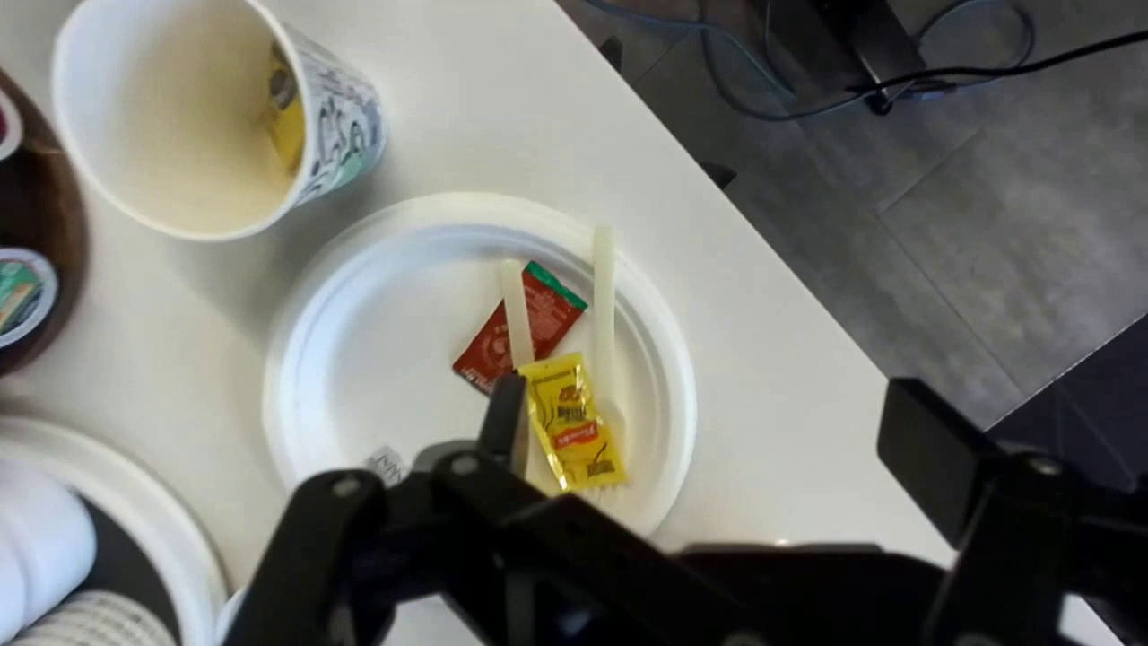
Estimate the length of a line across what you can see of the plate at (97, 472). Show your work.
Physical size ≈ 14.3 cm
Edges: (34, 420), (216, 611)
Size in pixels = √((216 - 34)² + (611 - 420)²) = 264 px
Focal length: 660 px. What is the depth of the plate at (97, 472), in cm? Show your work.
Depth = focal length · physical size / size in pixels = 660 · 14.3 / 264 = 35.8 cm
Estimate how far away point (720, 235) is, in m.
0.332
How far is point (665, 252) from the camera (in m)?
0.335
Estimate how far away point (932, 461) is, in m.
0.138
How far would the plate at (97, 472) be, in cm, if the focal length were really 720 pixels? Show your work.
Depth = focal length · physical size / size in pixels = 720 · 14.3 / 264 = 39.0 cm
